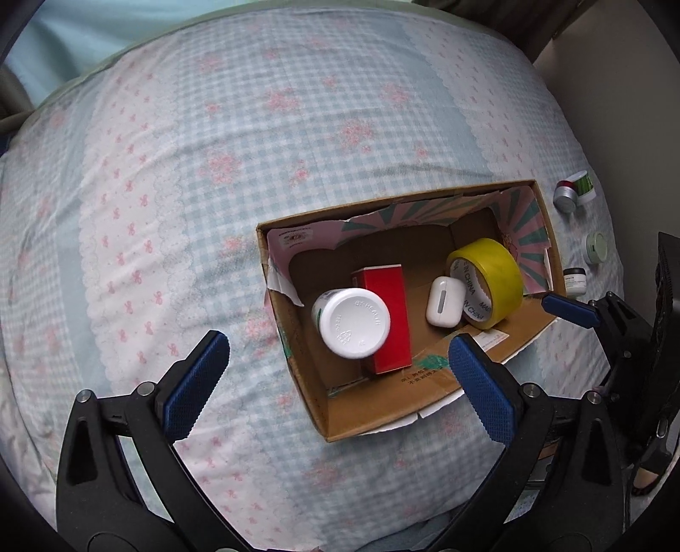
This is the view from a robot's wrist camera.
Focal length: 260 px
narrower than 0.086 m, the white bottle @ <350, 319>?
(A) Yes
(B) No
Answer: A
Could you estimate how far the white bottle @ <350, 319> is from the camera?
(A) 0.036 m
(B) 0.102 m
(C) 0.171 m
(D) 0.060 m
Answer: C
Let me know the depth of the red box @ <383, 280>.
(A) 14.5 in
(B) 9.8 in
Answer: B
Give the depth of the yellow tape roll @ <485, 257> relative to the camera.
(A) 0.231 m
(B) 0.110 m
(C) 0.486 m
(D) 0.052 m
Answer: A
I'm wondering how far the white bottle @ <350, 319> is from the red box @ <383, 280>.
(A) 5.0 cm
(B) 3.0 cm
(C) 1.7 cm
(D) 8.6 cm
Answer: D
